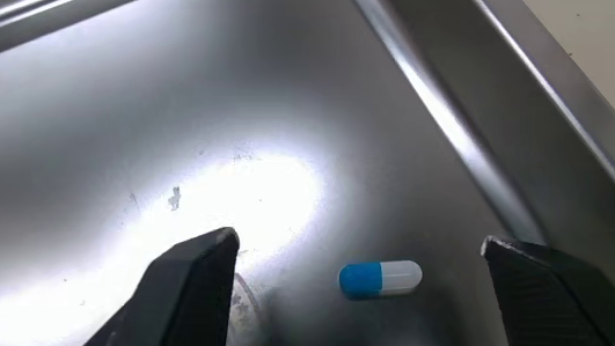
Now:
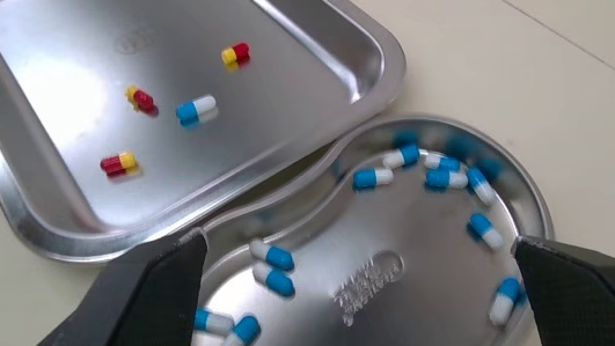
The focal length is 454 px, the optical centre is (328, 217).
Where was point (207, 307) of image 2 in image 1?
out of view
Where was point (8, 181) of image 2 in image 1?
out of view
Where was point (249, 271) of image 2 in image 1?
out of view
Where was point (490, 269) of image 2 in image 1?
out of view
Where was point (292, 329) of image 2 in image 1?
out of view
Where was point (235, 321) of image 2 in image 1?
out of view
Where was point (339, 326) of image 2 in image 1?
out of view
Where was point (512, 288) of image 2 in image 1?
out of view
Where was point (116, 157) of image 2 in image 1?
out of view
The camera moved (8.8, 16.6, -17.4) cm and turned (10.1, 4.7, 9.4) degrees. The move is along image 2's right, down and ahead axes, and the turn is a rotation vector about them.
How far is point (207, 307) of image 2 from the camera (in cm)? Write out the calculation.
In image 1: out of view, so can't triangulate
Depth by eye ≈ 19.4 cm
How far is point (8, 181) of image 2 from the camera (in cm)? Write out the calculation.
In image 1: out of view, so can't triangulate
Depth by eye ≈ 20.1 cm
